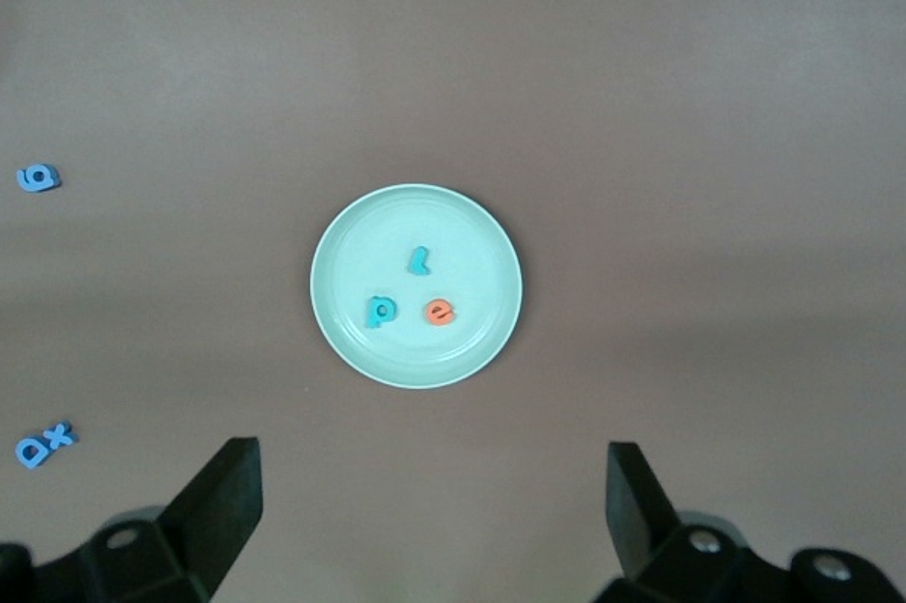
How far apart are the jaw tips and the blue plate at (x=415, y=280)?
approximately 412 mm

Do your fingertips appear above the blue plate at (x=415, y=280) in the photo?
no

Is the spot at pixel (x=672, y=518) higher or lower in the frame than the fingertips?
lower

